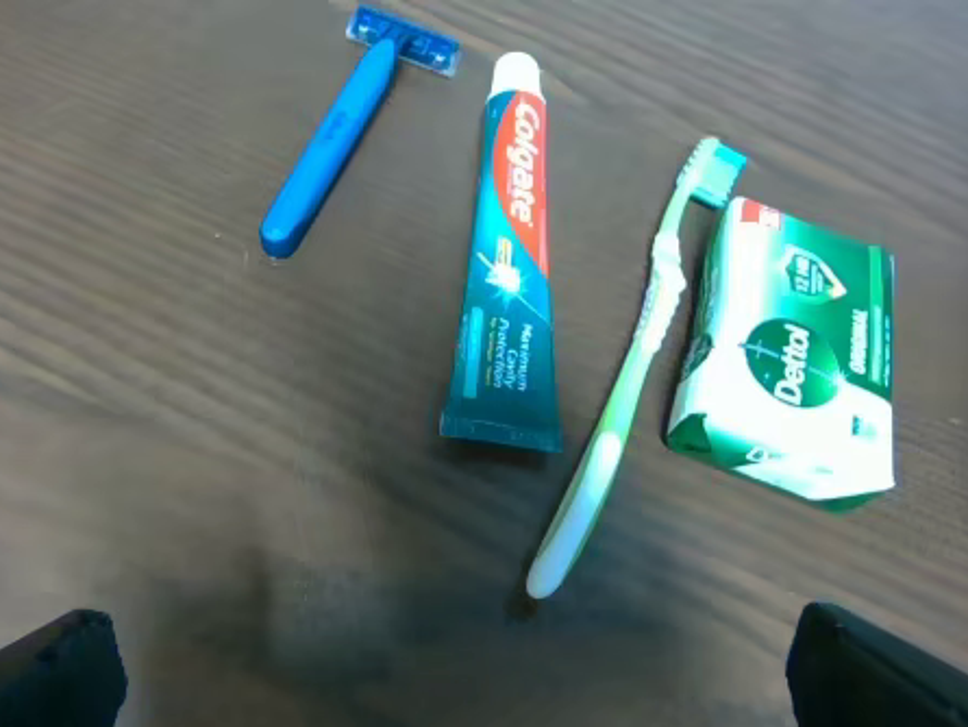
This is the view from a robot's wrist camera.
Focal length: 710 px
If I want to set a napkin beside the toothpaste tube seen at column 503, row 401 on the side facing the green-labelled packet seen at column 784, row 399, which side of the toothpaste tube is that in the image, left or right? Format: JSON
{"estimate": "right"}
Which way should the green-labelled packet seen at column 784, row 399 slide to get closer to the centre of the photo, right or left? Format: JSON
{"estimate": "left"}
